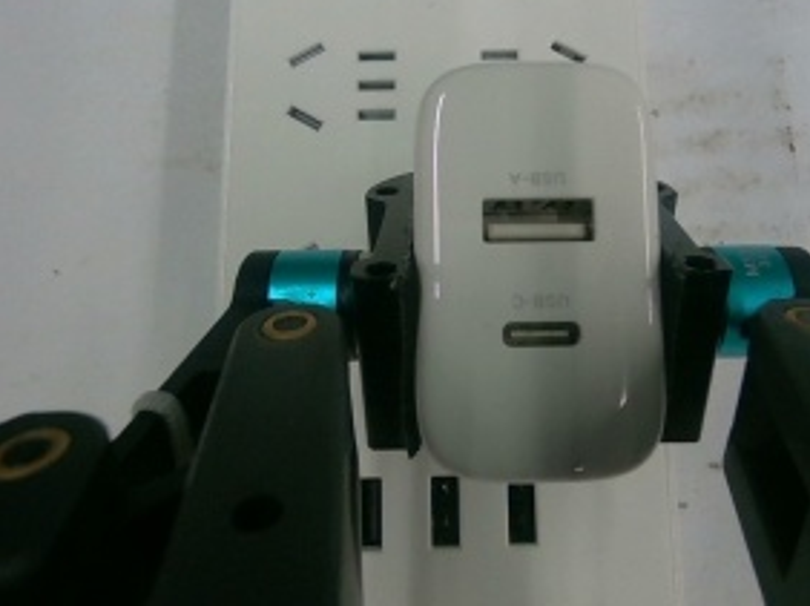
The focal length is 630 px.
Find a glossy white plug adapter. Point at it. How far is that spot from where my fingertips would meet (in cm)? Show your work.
Where the fingertips would meet: at (514, 296), depth ≈ 11.2 cm
Glossy white plug adapter: at (538, 354), depth ≈ 8.8 cm
Ahead = object depth − fingertip depth = 8.8 − 11.2 = -2.4 cm
Right of the fingertips ≈ 0.2 cm
Down from the fingertips ≈ 0.7 cm
Distance = √(ahead² + right² + down²) = √((-2.4)² + 0.2² + 0.7²) = 2.5 cm
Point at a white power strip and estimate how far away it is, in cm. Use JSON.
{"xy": [377, 1], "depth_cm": 13.0}
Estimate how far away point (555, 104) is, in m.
0.093
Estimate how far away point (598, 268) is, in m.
0.089
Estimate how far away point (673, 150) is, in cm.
15.8
